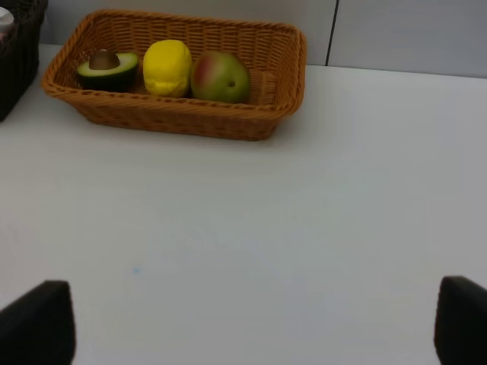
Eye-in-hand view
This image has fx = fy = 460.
Query: Suppose a toy car drives from the halved avocado straight to the photo's left side. Does it have to cross the middle of the photo?
Result: No
Query: If this photo were flipped top-to-bottom, on which side would the halved avocado appear, left or right?
Result: Left
